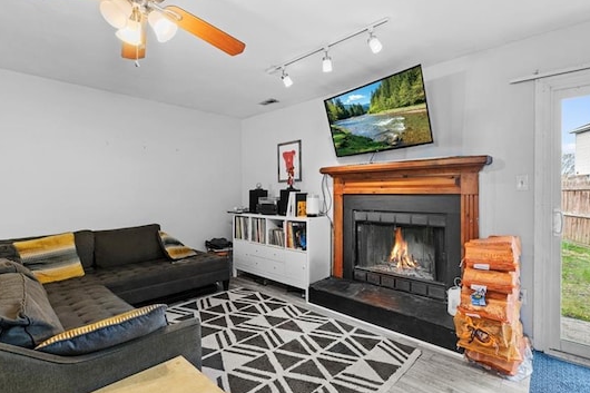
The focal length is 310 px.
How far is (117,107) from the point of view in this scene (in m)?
3.65

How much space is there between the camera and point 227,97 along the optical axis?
12.6 feet

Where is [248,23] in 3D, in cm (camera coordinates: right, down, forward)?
(-33, -123, 217)

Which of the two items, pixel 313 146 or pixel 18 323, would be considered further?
pixel 313 146

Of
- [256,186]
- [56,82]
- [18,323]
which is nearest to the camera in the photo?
[18,323]

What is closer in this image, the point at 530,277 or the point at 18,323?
the point at 18,323

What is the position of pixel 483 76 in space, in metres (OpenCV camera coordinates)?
(1.61, -1.03, 2.62)

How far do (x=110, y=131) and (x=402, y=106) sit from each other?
3.27 metres

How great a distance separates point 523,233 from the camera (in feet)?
8.03

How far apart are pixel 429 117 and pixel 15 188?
4.04 meters

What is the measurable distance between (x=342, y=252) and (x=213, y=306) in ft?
5.04

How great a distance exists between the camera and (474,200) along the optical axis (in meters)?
2.63

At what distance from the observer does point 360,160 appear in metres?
3.49

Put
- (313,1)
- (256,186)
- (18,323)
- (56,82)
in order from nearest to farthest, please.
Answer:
(18,323) < (313,1) < (56,82) < (256,186)

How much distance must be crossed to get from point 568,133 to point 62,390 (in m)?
3.34

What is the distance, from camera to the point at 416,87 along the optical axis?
2.59m

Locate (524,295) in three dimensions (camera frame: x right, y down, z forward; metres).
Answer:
(1.82, 0.78, 2.44)

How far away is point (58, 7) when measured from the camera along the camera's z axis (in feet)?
6.40

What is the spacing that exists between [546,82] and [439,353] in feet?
7.23

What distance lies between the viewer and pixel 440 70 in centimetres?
286

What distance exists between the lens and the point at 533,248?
7.89ft

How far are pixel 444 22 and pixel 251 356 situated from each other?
2.80m

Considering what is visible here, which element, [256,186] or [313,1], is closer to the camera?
[313,1]
